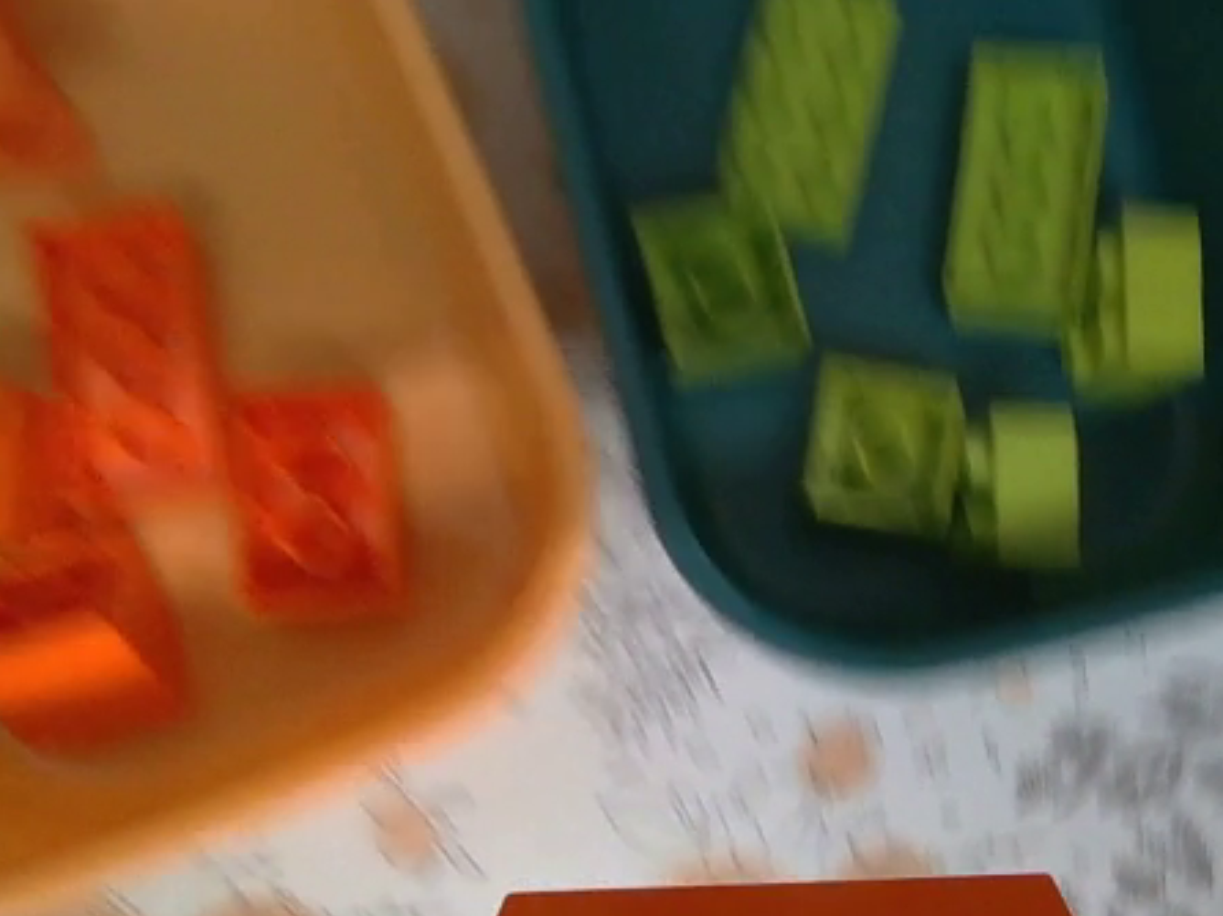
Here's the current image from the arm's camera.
Sweeping your gaze from the left side of the picture, which of the orange brick seen at [311, 448] or the light green brick seen at [818, 56] would you notice later? the light green brick
From the camera's view, does putting your hand on the right side of the orange brick seen at [311, 448] and pushing move the orange brick seen at [311, 448] toward the light green brick seen at [818, 56]? no
If a horizontal line sweeps down the photo from its top edge, which would it touch first, the light green brick seen at [818, 56] or the orange brick seen at [311, 448]? the light green brick
If a scanner read this picture from top to bottom, which of the light green brick seen at [818, 56] or the orange brick seen at [311, 448] would get scanned last? the orange brick
